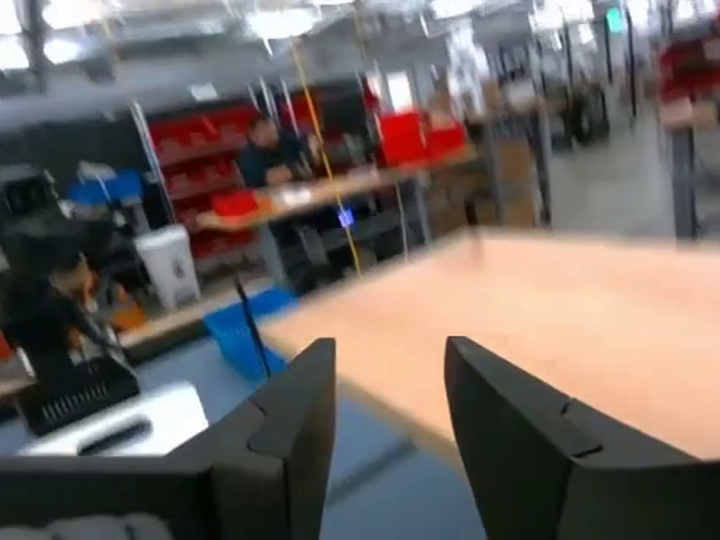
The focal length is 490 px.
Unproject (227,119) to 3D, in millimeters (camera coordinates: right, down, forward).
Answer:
(-1000, -1130, 3603)

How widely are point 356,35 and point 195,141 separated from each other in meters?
1.53

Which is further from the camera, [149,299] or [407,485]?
[149,299]

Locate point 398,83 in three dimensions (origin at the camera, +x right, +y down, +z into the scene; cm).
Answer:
(28.3, -140.8, 367.5)

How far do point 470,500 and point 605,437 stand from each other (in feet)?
0.99

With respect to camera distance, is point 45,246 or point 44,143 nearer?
point 45,246

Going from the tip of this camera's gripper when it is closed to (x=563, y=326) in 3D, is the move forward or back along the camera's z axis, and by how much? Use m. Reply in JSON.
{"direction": "forward", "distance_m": 0.109}

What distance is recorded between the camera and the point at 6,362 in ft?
7.24

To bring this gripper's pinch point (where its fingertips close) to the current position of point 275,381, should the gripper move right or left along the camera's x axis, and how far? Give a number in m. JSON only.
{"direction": "left", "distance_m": 0.021}

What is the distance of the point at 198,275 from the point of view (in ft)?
11.41

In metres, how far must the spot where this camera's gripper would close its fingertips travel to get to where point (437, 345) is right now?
0.12

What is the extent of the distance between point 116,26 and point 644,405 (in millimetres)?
3906

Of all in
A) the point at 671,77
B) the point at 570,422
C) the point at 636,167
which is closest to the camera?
the point at 570,422

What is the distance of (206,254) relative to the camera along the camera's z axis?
137.06 inches

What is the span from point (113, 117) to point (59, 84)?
0.38m

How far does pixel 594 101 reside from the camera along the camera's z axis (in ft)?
9.98

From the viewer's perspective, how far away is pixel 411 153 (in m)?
2.86

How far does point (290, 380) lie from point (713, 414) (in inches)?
5.41

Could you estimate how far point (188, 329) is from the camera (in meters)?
0.76

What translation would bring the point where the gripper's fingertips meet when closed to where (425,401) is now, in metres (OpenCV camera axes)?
(0.018, 0.032, 0.079)

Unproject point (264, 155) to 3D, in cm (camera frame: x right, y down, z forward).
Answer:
(-61.9, -74.0, 311.5)

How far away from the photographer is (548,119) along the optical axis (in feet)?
10.31

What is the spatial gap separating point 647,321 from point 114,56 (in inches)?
151.95

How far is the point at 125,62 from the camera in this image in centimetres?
329.6

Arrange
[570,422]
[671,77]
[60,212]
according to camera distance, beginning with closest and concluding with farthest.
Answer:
1. [570,422]
2. [60,212]
3. [671,77]

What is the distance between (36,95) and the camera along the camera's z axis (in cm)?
311.1

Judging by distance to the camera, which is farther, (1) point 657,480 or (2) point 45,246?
(2) point 45,246
